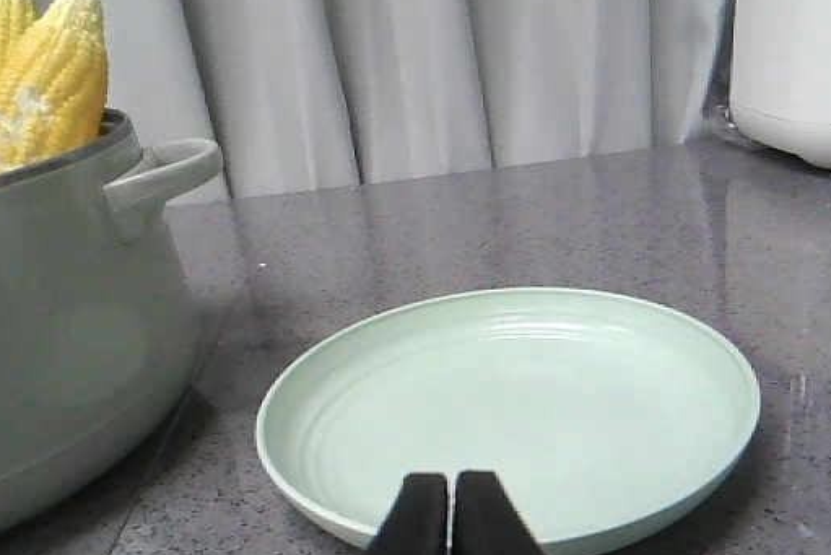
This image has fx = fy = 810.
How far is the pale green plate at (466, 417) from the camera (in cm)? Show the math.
Actual size: about 18.9 cm
Edges: (263, 401), (746, 440)
Size in pixels = sqrt((746 - 263)^2 + (440 - 401)^2) = 485 px
Distance from the camera = focal length * actual size / size in pixels = 810 * 18.9 / 485 = 31.6 cm
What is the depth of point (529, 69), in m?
0.753
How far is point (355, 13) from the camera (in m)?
0.724
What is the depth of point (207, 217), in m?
0.726
